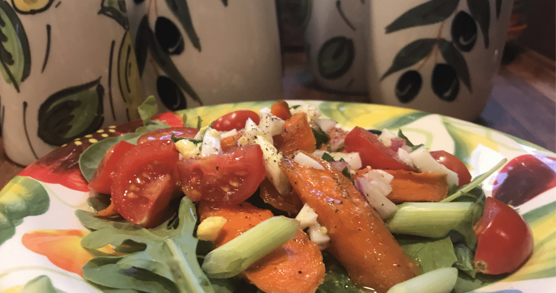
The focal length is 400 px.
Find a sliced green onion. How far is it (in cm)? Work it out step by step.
Position in the image: (249, 247)
Opposite edges: (204, 271), (298, 221)
Apparent span = √((298 − 204)² + (271 − 221)²) = 106 px
Real span ≈ 3.7 cm
Distance from the camera = focal length × real span ÷ apparent span = 400 × 3.7 ÷ 106 = 14.0 cm
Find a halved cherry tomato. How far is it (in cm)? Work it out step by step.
Position in the image: (223, 175)
Opposite edges: (182, 183), (264, 166)
Apparent span = √((264 − 182)² + (183 − 166)²) = 84 px
Real span ≈ 3.4 cm
Distance from the camera = focal length × real span ÷ apparent span = 400 × 3.4 ÷ 84 = 16.2 cm
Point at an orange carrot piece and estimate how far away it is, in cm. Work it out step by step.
Position in the image: (416, 186)
Opposite edges: (357, 172), (448, 188)
Apparent span = √((448 − 357)² + (188 − 172)²) = 92 px
Real span ≈ 4.0 cm
Distance from the camera = focal length × real span ÷ apparent span = 400 × 4.0 ÷ 92 = 17.4 cm
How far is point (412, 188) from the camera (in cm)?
17.5
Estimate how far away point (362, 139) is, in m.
0.188
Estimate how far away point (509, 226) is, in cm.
15.5
